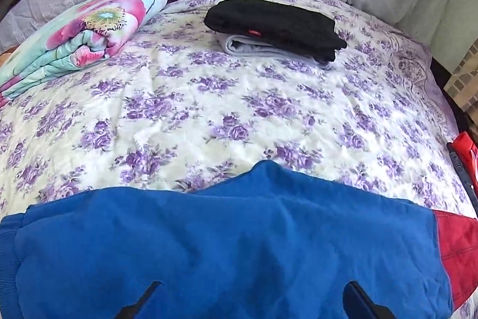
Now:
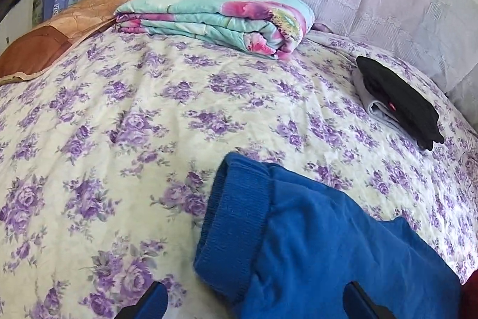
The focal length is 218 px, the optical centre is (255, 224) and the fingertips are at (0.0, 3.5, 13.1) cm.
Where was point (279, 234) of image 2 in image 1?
[25, 284]
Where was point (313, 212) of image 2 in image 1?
[46, 245]
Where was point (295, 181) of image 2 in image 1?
[37, 217]
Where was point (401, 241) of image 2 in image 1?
[260, 198]
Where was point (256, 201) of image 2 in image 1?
[0, 264]
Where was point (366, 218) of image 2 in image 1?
[158, 203]
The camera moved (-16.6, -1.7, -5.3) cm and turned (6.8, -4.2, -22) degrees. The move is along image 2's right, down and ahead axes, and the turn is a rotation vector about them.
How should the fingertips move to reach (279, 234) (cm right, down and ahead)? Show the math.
In image 1: (25, 284)
Lens distortion: too large to triangulate
Depth by eye ≈ 13.6 cm
Right of the camera = (x - centre x) * depth / focal length = (279 - 255) * 13.6 / 218 = 1.5 cm
Down from the camera = (y - centre y) * depth / focal length = (234 - 224) * 13.6 / 218 = 0.6 cm
Offset = (right, down, depth) - fingertips = (1.5, 0.6, 13.6) - (0.0, 3.5, 13.1) = (1.5, -2.9, 0.5) cm
If I closed now, would that point be between the fingertips? no
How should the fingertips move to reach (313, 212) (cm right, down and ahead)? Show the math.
In image 1: (46, 245)
Lens distortion: too large to triangulate
Depth by eye ≈ 14.6 cm
Right of the camera = (x - centre x) * depth / focal length = (313 - 255) * 14.6 / 218 = 3.9 cm
Down from the camera = (y - centre y) * depth / focal length = (212 - 224) * 14.6 / 218 = -0.8 cm
Offset = (right, down, depth) - fingertips = (3.9, -0.8, 14.6) - (0.0, 3.5, 13.1) = (3.9, -4.3, 1.5) cm
If I closed now, would that point be between the fingertips? no
